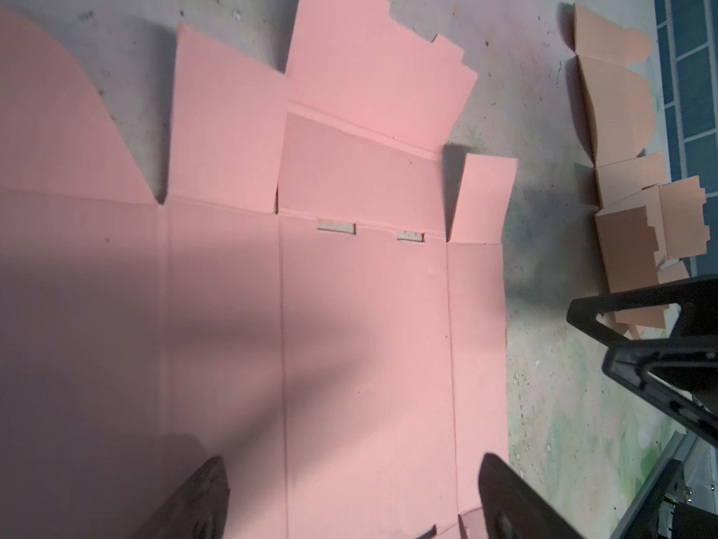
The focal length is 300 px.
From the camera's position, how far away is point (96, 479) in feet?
0.271

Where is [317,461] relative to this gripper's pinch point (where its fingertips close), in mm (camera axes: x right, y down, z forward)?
(-14, 17, 31)

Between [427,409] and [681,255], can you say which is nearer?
[427,409]

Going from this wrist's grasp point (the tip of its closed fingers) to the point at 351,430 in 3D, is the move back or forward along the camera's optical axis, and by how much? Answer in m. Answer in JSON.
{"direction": "forward", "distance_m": 0.042}

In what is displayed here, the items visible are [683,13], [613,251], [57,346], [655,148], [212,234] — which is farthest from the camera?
[683,13]

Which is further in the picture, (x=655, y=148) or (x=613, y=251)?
(x=655, y=148)

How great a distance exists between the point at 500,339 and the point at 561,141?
19.0 cm

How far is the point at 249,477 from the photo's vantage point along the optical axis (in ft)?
0.345

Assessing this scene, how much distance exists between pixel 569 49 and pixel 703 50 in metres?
0.445

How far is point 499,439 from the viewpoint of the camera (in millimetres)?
194

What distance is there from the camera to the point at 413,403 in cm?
15.4

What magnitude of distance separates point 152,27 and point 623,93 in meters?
0.486

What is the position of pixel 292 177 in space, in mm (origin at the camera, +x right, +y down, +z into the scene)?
(-28, -35, 129)

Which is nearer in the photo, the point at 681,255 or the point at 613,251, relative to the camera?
the point at 613,251

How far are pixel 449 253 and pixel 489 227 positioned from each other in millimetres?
39

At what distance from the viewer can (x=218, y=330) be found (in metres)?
0.105

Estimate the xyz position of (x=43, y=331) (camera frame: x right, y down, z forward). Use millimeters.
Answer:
(-89, 16, 81)

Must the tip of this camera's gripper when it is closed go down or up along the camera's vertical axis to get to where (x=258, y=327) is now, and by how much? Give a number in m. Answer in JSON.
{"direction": "up", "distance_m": 0.037}

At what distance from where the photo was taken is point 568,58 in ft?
1.007

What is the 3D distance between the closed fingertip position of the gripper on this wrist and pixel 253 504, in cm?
4.5

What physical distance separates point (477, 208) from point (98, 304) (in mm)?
185

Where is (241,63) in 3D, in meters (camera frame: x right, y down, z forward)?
(-0.039, -0.062, 0.103)

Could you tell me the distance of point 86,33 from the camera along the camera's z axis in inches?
3.81

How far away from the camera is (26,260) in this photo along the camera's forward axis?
0.082m

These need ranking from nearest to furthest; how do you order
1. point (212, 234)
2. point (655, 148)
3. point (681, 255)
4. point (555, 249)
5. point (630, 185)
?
point (212, 234) < point (555, 249) < point (630, 185) < point (681, 255) < point (655, 148)

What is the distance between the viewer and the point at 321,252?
5.22 inches

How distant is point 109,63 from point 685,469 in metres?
0.708
